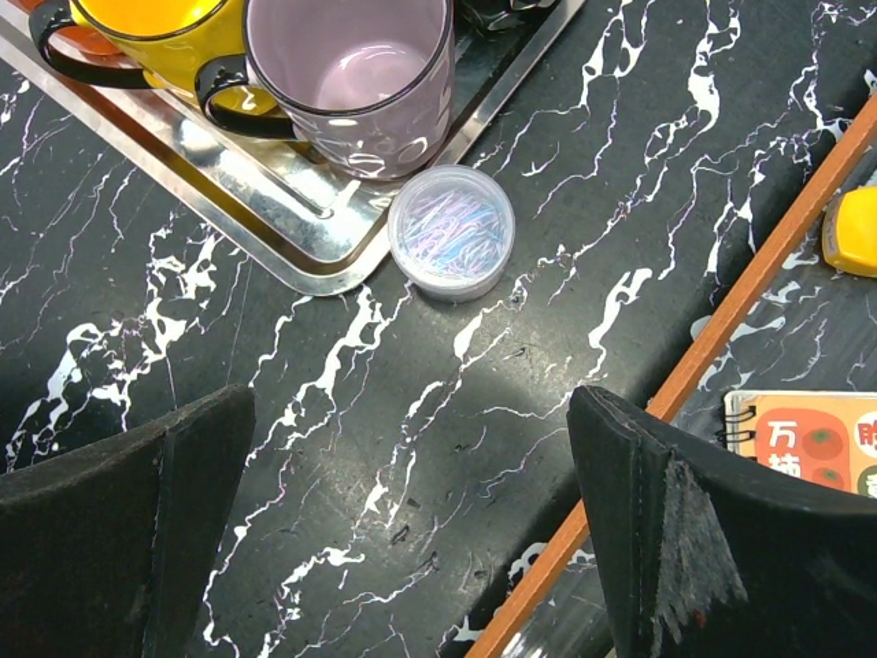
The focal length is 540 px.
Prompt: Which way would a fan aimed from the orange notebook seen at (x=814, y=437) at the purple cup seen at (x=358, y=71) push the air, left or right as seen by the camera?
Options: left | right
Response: left

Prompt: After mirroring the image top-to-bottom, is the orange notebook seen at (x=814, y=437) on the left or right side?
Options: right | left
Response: right

